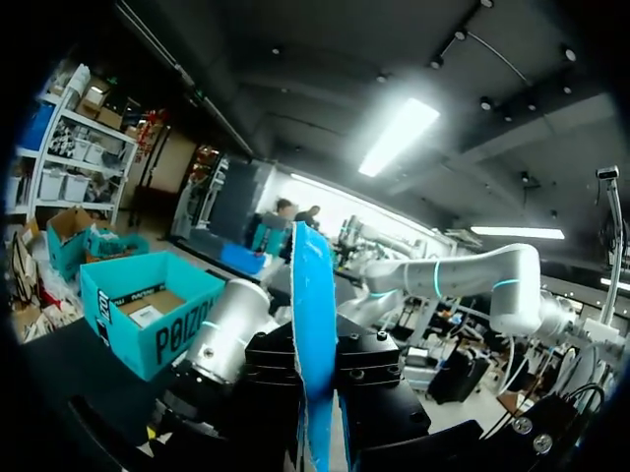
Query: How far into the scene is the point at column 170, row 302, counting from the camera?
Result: 0.587 m.
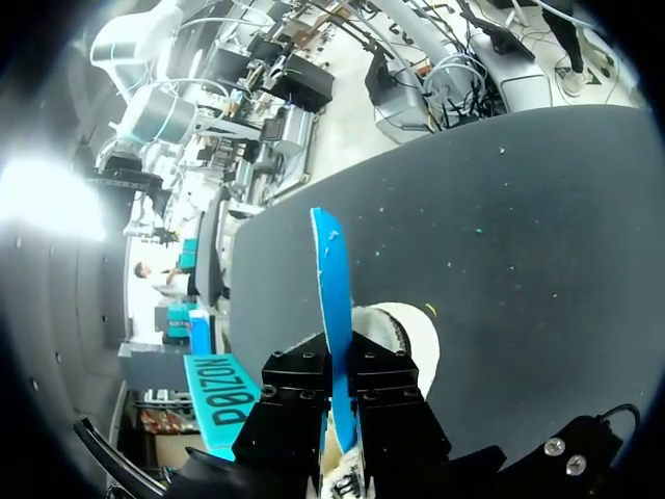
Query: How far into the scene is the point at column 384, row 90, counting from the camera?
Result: 0.761 m.
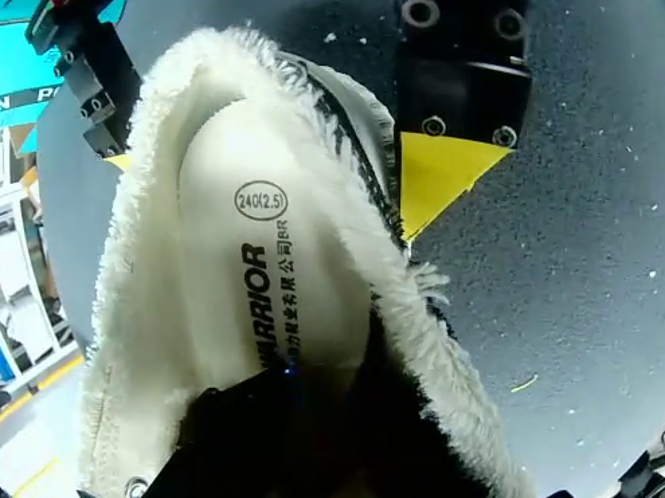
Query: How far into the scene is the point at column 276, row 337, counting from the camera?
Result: 0.091 m.
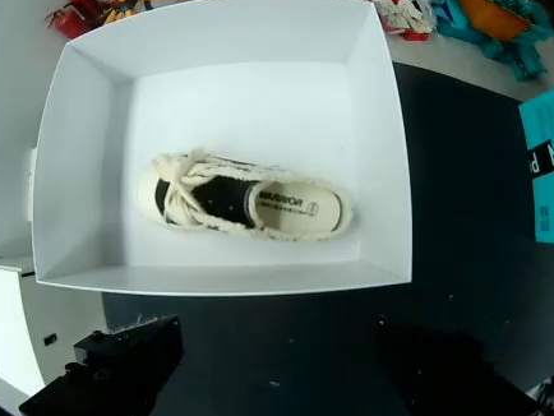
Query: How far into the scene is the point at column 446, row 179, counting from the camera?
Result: 0.350 m.
